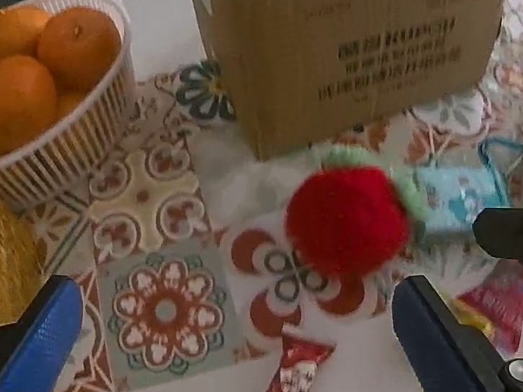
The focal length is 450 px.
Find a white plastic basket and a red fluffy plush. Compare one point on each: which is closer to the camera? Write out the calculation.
White plastic basket: pixel (31, 174), depth ≈ 31.0 cm
Red fluffy plush: pixel (348, 223), depth ≈ 23.7 cm
Depths: 23.7 < 31.0
Closer to the camera: red fluffy plush
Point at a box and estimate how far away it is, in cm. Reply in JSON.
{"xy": [340, 11], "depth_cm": 25.3}
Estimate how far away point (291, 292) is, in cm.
27.7
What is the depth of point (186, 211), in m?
0.327
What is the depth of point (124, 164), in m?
0.363
